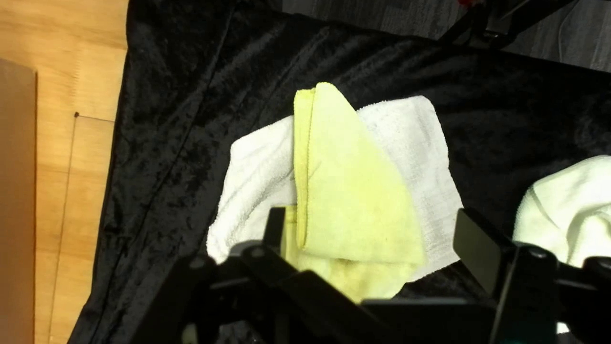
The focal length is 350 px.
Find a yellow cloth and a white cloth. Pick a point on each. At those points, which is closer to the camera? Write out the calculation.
Yellow cloth: pixel (353, 235), depth ≈ 31.5 cm
White cloth: pixel (402, 122), depth ≈ 35.5 cm
Depths: 31.5 < 35.5
Closer: yellow cloth
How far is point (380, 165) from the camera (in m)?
0.331
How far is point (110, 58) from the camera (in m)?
0.372
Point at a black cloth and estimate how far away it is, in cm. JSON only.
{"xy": [223, 58], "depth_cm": 36.8}
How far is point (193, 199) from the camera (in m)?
0.369
